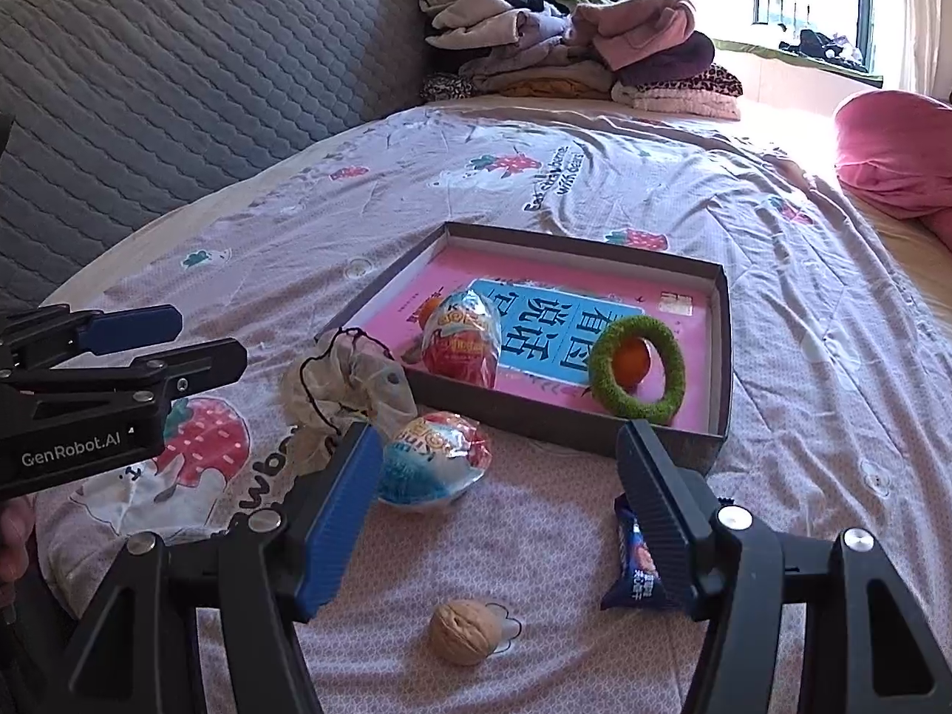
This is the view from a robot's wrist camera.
How wide must the gripper open to fit around the red-blue toy egg near (463, 341)?
1) 57 mm
2) 7 mm
3) 14 mm
4) 28 mm

1)

Tell me which of the walnut near (465, 632) and the blue toy egg near (434, 460) is more distant from the lens.
1) the walnut
2) the blue toy egg

2)

Need the farther of the cream scrunchie near (345, 386) and the blue snack packet near (631, 564) from the camera.
1) the blue snack packet
2) the cream scrunchie

2)

